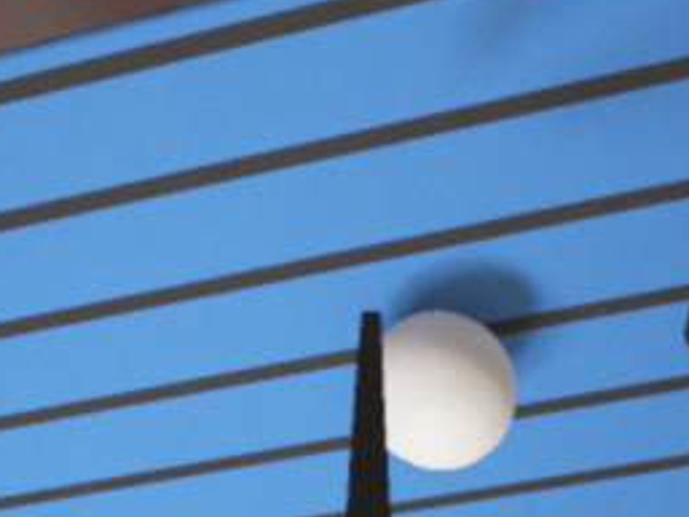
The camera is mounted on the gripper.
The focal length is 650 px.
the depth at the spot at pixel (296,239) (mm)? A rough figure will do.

294

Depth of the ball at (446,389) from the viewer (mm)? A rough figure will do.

256

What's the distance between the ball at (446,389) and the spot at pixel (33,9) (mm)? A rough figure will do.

1105

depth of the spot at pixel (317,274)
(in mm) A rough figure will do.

302

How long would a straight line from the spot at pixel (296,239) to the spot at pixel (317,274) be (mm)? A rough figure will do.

20

